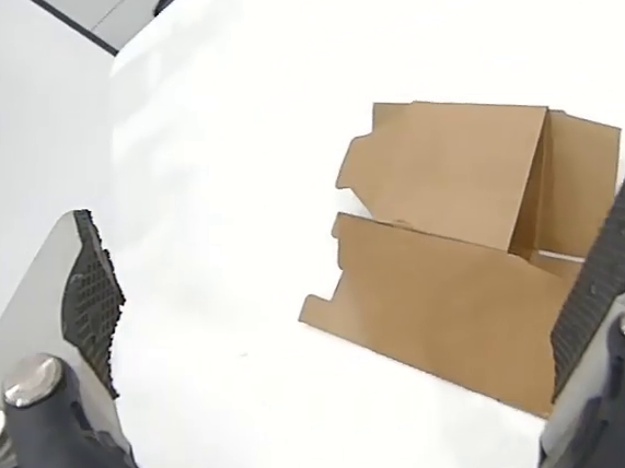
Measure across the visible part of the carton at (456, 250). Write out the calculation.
True size ≈ 14.8 cm
Opposite edges: (421, 369), (499, 107)
Size in pixels = √((499 − 421)² + (369 − 107)²) = 273 px
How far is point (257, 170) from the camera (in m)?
0.442
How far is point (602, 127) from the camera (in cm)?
24.9
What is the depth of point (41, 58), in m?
2.852
